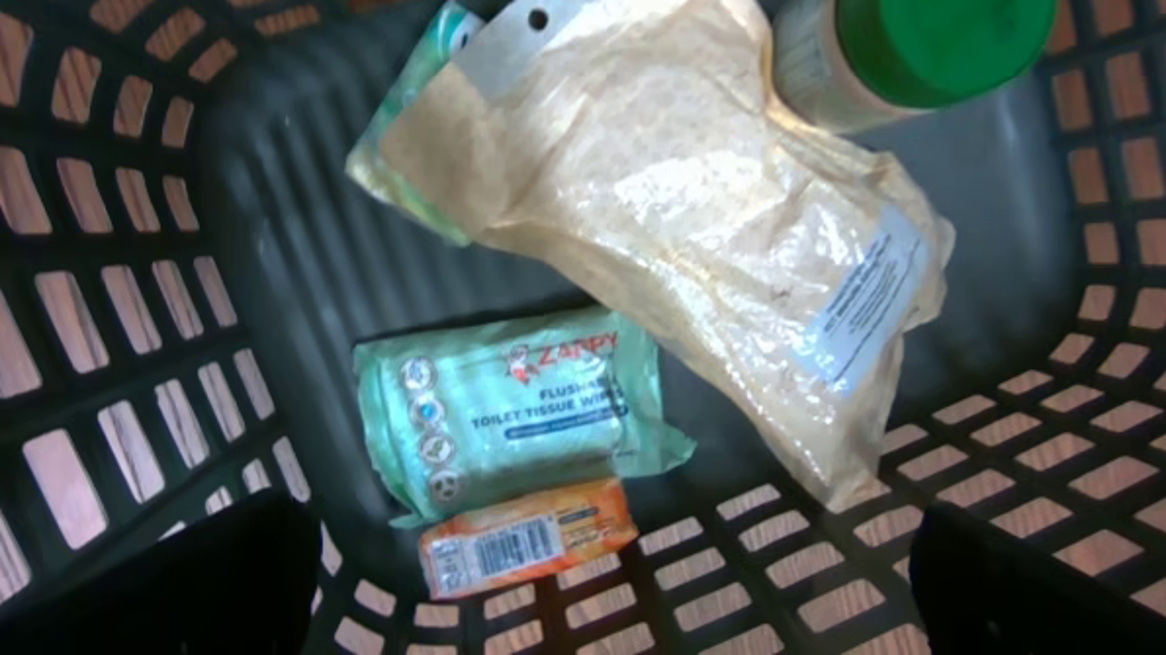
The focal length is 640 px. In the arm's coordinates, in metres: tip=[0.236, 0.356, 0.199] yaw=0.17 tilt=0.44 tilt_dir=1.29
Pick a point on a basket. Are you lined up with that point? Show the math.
Basket: at (196, 262)
Spot straight below the gripper: (524, 365)
Offset right in the picture ≈ -0.113 m
Offset up in the picture ≈ 0.039 m
Picture right, in the arm's axes = (cos(yaw), sin(yaw)) = (cos(0.17), sin(0.17)) = (0.986, 0.169)
Picture up, in the arm's axes = (-sin(yaw), cos(yaw)) = (-0.169, 0.986)
Move = offset right · picture right + offset up · picture up = -0.113 · (0.986, 0.169) + 0.039 · (-0.169, 0.986) = (-0.118, 0.019) m
Target = tip + move = (0.236, 0.356) + (-0.118, 0.019) = (0.118, 0.375) m
Distance to move = √((-0.118)² + 0.019²) = 0.120 m
Lined up (within 0.02 m)? 0.120 ≥ 0.02, so no
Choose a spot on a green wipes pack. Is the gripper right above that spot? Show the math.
Green wipes pack: at (513, 407)
Spot straight below the gripper: (524, 365)
Offset right in the picture ≈ -0.004 m
Offset up in the picture ≈ -0.017 m
Picture right, in the arm's axes = (cos(yaw), sin(yaw)) = (cos(0.17), sin(0.17)) = (0.986, 0.169)
Picture up, in the arm's axes = (-sin(yaw), cos(yaw)) = (-0.169, 0.986)
Move = offset right · picture right + offset up · picture up = -0.004 · (0.986, 0.169) + (-0.017) · (-0.169, 0.986) = (-0.001, -0.017) m
Target = tip + move = (0.236, 0.356) + (-0.001, -0.017) = (0.235, 0.339) m
Distance to move = √((-0.001)² + (-0.017)²) = 0.017 m
Lined up (within 0.02 m)? 0.017 < 0.02, so yes
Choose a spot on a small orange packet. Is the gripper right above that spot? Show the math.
Small orange packet: at (525, 538)
Spot straight below the gripper: (524, 365)
Offset right in the picture ≈ -0.002 m
Offset up in the picture ≈ -0.058 m
Picture right, in the arm's axes = (cos(yaw), sin(yaw)) = (cos(0.17), sin(0.17)) = (0.986, 0.169)
Picture up, in the arm's axes = (-sin(yaw), cos(yaw)) = (-0.169, 0.986)
Move = offset right · picture right + offset up · picture up = -0.002 · (0.986, 0.169) + (-0.058) · (-0.169, 0.986) = (0.008, -0.058) m
Target = tip + move = (0.236, 0.356) + (0.008, -0.058) = (0.244, 0.298) m
Distance to move = √(0.008² + (-0.058)²) = 0.059 m
Lined up (within 0.02 m)? 0.059 ≥ 0.02, so no
